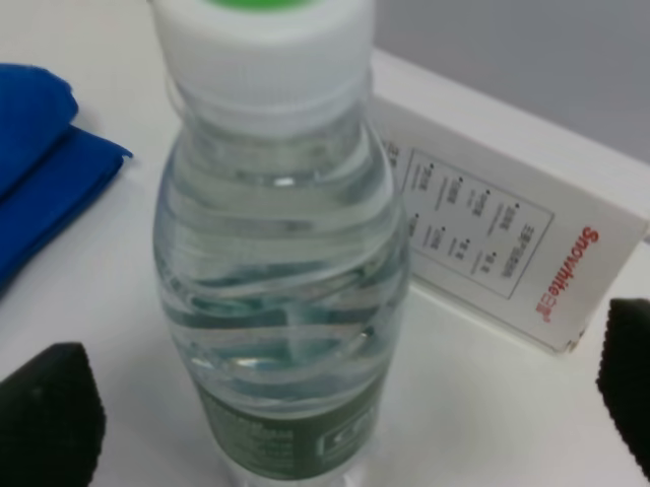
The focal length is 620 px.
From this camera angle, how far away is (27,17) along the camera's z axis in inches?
14.04

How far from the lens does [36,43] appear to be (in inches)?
13.52

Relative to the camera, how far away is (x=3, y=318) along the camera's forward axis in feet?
0.769

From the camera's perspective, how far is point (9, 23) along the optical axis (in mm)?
352
